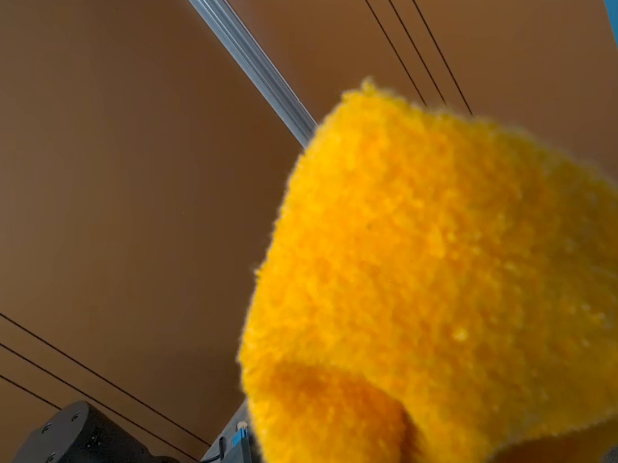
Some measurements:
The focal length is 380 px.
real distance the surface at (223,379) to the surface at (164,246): 0.295 meters.
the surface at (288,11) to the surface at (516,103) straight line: 0.417 meters.
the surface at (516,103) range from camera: 0.506 meters.
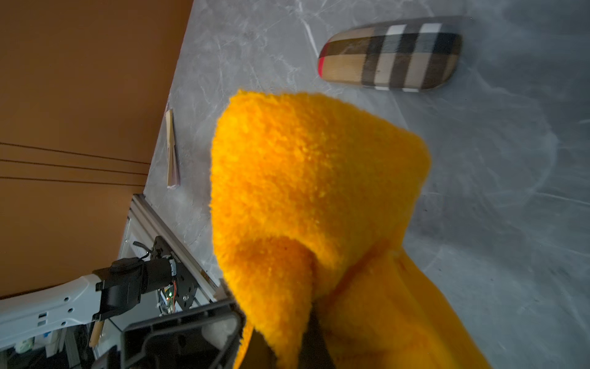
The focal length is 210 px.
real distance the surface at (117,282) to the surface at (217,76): 0.432 meters.
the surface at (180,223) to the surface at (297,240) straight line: 0.520 meters.
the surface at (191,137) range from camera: 0.511 meters.
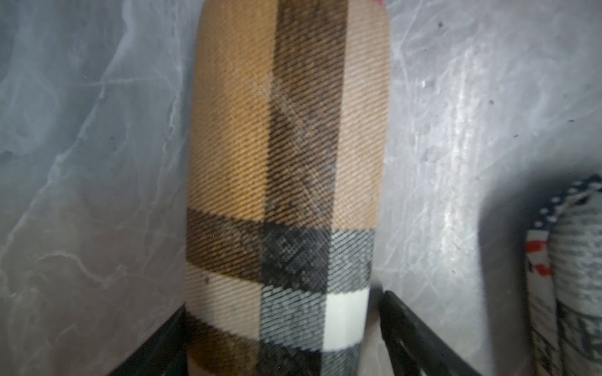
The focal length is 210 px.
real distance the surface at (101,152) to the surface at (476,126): 0.166 meters.
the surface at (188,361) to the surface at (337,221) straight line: 0.073 meters.
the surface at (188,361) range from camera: 0.077 meters.
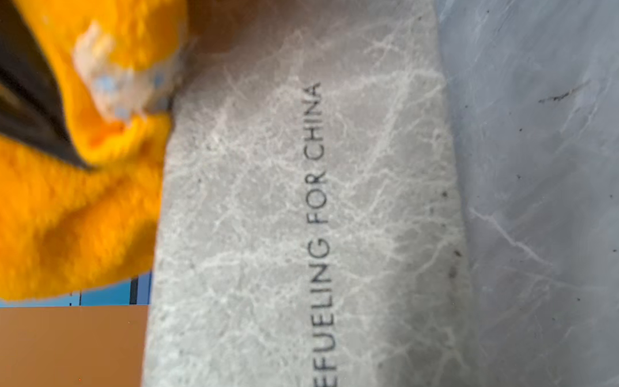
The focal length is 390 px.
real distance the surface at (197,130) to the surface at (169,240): 0.026 meters.
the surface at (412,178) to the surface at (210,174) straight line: 0.048 meters.
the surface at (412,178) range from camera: 0.095 meters.
